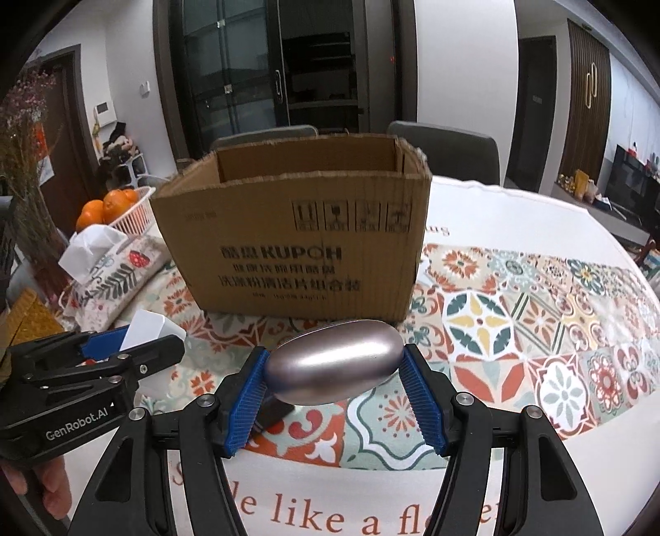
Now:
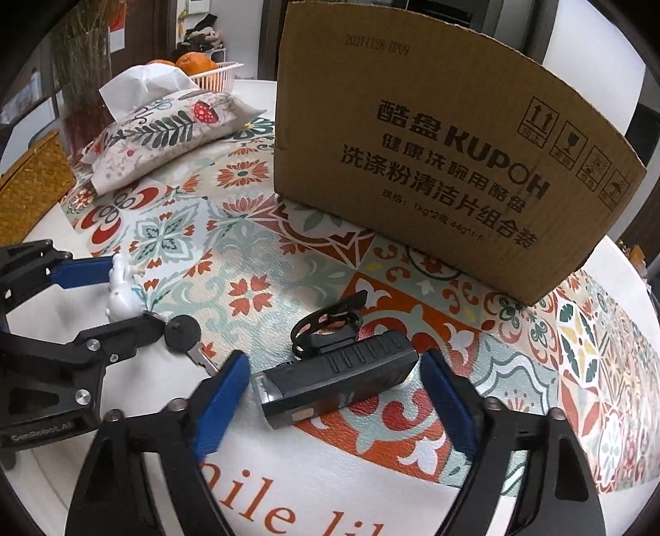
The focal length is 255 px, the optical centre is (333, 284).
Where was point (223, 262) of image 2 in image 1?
[183, 369]
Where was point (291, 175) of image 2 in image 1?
[203, 300]
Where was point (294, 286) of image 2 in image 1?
[224, 371]
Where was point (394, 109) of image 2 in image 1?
[229, 250]
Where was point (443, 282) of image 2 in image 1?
hidden
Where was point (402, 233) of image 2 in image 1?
[280, 312]
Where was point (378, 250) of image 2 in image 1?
[271, 329]
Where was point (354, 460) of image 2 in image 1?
[278, 461]
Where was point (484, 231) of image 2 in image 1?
[323, 293]
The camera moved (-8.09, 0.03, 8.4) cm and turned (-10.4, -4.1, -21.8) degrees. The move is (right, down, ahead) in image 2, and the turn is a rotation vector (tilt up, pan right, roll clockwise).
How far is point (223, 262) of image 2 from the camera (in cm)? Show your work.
Same point in image 1: (183, 369)
Lens distortion: too large to triangulate
Depth by eye ≈ 15.0 cm
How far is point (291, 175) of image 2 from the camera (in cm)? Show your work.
Same point in image 1: (203, 300)
Lens distortion: too large to triangulate
Depth by eye ≈ 16.9 cm
